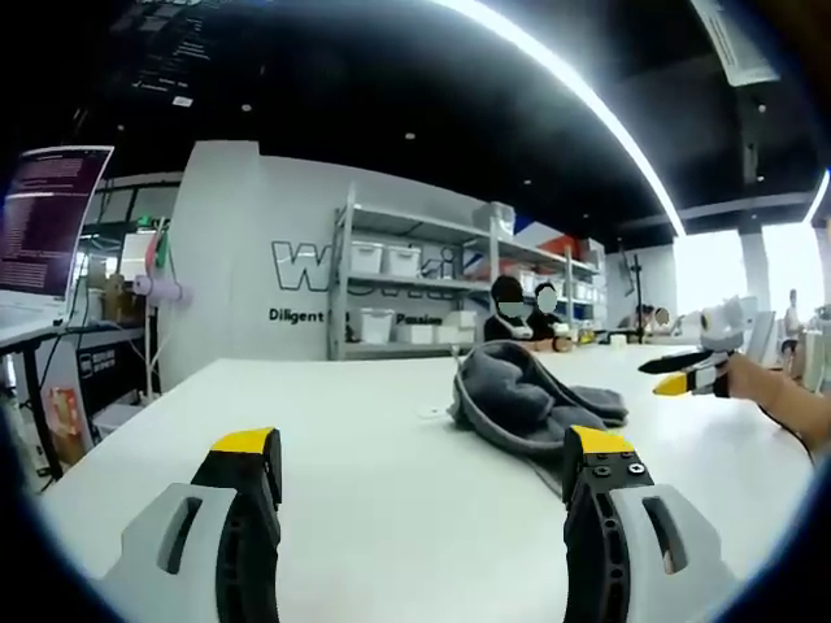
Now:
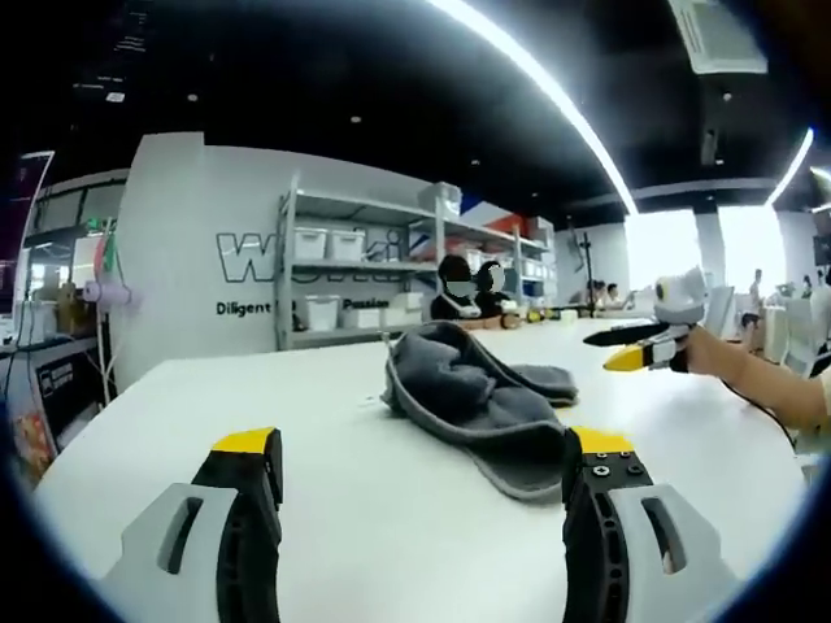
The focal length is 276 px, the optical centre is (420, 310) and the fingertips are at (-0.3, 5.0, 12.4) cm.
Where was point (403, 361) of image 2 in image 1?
[470, 377]
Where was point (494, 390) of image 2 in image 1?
[552, 408]
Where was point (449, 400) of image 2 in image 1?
[516, 415]
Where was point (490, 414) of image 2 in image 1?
[549, 430]
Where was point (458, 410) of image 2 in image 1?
[521, 425]
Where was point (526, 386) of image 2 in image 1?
[582, 405]
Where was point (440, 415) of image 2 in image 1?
[506, 428]
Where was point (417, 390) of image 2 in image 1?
[486, 404]
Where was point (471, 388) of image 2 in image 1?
[536, 406]
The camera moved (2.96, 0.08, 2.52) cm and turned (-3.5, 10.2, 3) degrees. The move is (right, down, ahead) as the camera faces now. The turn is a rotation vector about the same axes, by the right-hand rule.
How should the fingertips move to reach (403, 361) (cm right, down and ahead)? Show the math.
Same point in image 1: (470, 377)
Lens distortion: too large to triangulate
Estimated depth ~ 35.3 cm
Right of the camera = (x - centre x) * depth / focal length = (403 - 420) * 35.3 / 276 = -2.2 cm
Down from the camera = (y - centre y) * depth / focal length = (361 - 310) * 35.3 / 276 = 6.5 cm
Offset = (right, down, depth) - fingertips = (-2.2, 6.5, 35.3) - (-0.3, 5.0, 12.4) = (-1.9, 1.5, 22.9) cm
Would the fingertips close on that exact spot? no
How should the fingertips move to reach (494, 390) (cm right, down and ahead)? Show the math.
Same point in image 1: (552, 408)
Lens distortion: too large to triangulate
Estimated depth ~ 34.0 cm
Right of the camera ~ 9.6 cm
Down from the camera ~ 10.3 cm
Offset = (right, down, depth) - fingertips = (9.6, 10.3, 34.0) - (-0.3, 5.0, 12.4) = (9.9, 5.3, 21.6) cm
Would the fingertips close on that exact spot? no
